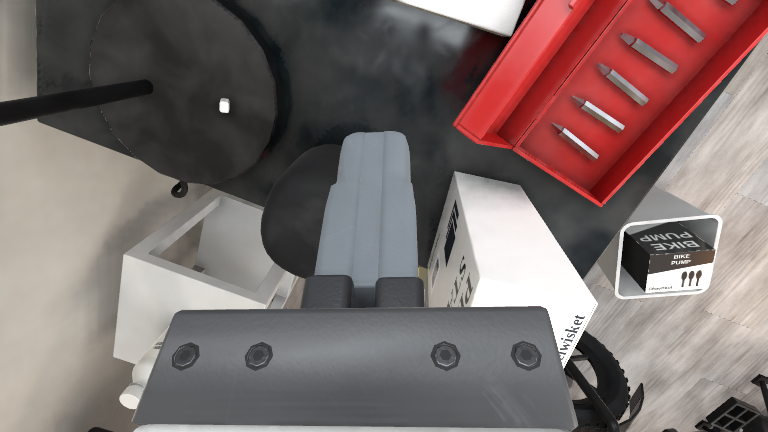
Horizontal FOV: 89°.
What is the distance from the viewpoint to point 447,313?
0.070 m

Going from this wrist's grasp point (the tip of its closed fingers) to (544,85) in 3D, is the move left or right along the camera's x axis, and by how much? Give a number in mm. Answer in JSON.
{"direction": "right", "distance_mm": 119}

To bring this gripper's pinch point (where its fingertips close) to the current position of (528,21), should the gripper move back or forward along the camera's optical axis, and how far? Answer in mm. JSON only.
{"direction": "forward", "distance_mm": 80}

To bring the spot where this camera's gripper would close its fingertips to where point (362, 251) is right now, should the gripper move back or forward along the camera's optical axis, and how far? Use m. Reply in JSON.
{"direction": "back", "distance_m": 0.036}

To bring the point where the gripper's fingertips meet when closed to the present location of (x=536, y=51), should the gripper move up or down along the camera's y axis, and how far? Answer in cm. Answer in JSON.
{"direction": "up", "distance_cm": 6.6}

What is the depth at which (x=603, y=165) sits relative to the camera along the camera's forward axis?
0.331 meters

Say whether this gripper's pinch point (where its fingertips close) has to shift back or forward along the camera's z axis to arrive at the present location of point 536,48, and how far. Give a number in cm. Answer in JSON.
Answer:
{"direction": "forward", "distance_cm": 7.8}

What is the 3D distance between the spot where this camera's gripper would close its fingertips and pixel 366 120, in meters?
0.216

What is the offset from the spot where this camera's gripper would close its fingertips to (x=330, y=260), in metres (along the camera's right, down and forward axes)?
(-0.010, 0.031, -0.038)

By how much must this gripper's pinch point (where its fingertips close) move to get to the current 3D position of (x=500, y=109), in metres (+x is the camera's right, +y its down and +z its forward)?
(0.067, -0.038, 0.091)

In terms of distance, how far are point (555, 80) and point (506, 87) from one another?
0.295 feet

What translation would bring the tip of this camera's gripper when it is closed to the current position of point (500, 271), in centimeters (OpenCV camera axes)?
(6.2, 5.0, 7.5)

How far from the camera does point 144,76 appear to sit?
1.032 feet

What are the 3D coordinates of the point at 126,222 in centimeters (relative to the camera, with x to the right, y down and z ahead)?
(-41.3, 1.0, 63.1)

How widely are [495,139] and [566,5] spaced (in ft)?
0.307

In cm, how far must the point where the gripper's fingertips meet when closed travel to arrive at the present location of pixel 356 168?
2.0

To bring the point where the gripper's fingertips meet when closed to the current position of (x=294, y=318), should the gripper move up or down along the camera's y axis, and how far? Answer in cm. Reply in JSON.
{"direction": "down", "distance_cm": 3.9}

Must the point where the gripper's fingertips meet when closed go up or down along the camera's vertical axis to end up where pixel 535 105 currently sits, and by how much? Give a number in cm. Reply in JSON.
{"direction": "up", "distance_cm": 6.1}

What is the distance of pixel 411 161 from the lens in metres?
0.347
